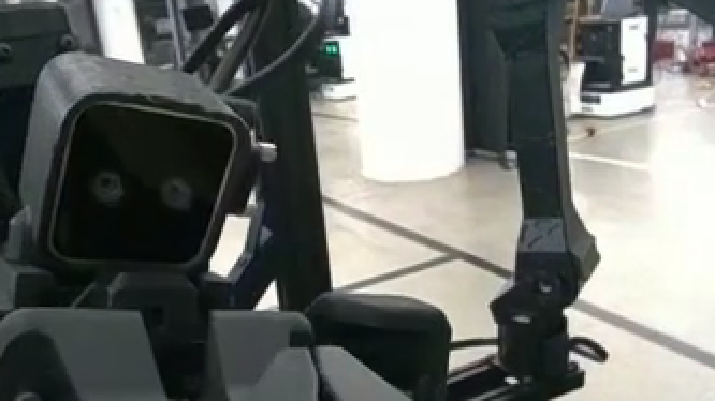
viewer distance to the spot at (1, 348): 0.122 metres
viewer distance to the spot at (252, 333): 0.157 metres
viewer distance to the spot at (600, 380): 2.236 metres
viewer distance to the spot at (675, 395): 2.135 metres
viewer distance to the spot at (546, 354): 0.694 metres
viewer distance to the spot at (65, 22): 0.217 metres
